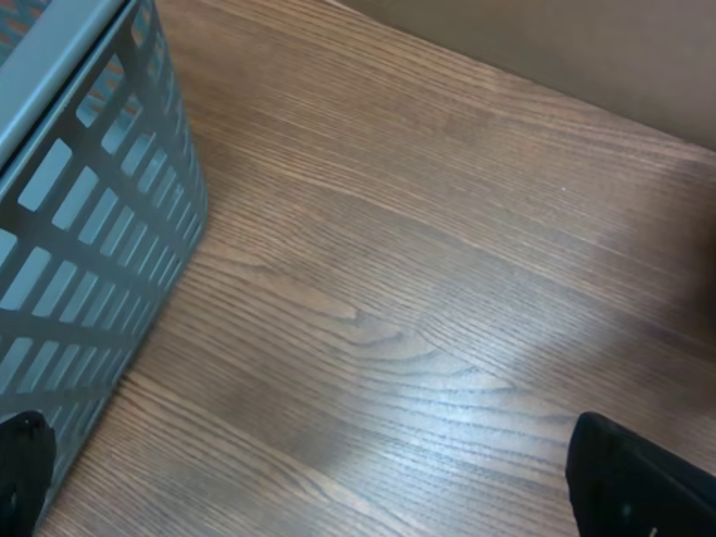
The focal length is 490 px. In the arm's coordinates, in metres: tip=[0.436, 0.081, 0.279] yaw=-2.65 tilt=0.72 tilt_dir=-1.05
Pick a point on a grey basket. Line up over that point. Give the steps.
Grey basket: pixel (9, 275)
Spot straight below the gripper: (311, 412)
Offset right in the picture ≈ -0.102 m
Offset up in the picture ≈ 0.048 m
Picture right, in the arm's axes = (cos(yaw), sin(yaw)) = (cos(-2.65), sin(-2.65)) = (-0.882, -0.472)
Picture up, in the arm's axes = (-sin(yaw), cos(yaw)) = (0.472, -0.882)
Move = offset right × picture right + offset up × picture up = -0.102 × (-0.882, -0.472) + 0.048 × (0.472, -0.882) = (0.113, 0.006) m
New position = tip + move = (0.436, 0.081) + (0.113, 0.006) = (0.549, 0.087) m
Length of the move = √(0.113² + 0.006²) = 0.113 m
Lined up already (within 0.02 m)? 0.113 ≥ 0.02, so no
